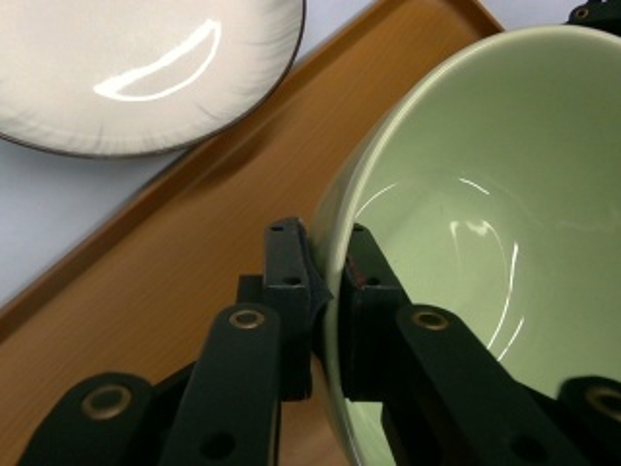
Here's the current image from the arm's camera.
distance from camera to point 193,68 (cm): 20.3
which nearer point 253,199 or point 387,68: point 253,199
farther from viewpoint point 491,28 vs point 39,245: point 491,28
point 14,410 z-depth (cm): 15.3
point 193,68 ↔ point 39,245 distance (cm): 10.9
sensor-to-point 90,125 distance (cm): 17.7
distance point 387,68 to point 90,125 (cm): 16.5
